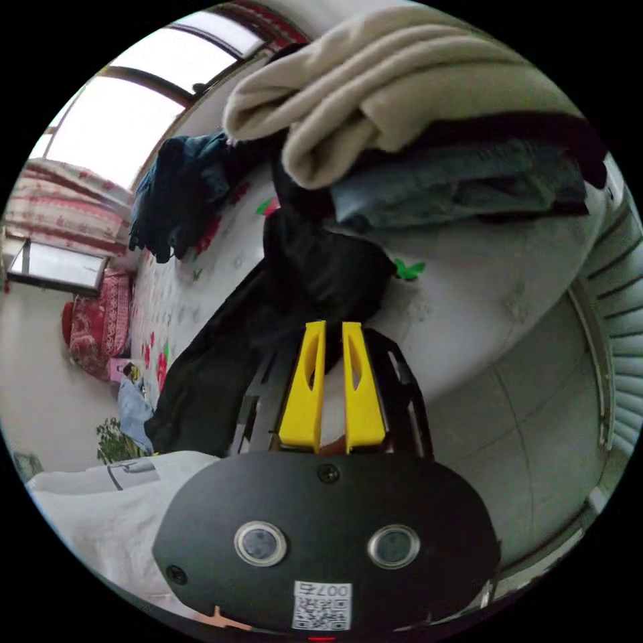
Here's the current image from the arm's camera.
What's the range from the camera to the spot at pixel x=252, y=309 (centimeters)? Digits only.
32.0
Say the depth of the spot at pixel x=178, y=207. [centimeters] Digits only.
36.9
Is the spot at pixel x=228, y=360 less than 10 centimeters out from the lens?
No.
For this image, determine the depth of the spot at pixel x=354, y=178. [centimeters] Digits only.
17.2
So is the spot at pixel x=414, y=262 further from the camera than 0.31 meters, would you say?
No.
